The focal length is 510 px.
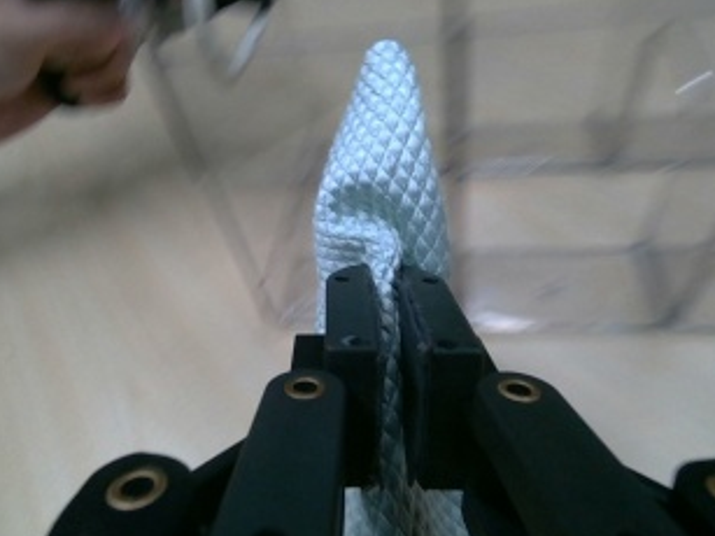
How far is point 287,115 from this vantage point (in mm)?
349

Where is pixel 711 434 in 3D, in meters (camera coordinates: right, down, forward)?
(0.116, 0.055, 0.172)

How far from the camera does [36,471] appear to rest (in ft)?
0.64

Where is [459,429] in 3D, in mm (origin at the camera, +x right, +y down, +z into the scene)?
(15, 24, 75)

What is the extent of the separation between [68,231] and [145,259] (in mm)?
68

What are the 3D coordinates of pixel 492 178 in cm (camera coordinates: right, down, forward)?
(7.2, -4.8, 27.5)

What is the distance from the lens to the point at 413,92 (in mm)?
109

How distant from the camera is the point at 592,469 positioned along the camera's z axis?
0.05m

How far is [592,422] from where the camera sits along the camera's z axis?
0.18 m

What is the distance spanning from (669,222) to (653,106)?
0.10 m

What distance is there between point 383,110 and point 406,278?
1.41 inches

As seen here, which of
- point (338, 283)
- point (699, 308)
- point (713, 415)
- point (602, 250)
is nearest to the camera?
point (338, 283)

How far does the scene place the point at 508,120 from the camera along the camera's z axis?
0.31m

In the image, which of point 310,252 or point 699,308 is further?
point 310,252

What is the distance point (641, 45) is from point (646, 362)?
251 mm

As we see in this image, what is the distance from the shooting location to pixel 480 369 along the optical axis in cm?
7.3

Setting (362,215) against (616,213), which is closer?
(362,215)

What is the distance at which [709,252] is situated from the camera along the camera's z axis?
0.728 ft

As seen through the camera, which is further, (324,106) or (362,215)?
(324,106)

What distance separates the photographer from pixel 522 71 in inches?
13.54

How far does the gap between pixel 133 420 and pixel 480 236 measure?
0.18 metres

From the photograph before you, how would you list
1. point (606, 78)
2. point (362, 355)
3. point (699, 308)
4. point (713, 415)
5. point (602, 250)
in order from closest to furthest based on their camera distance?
point (362, 355) < point (713, 415) < point (699, 308) < point (602, 250) < point (606, 78)
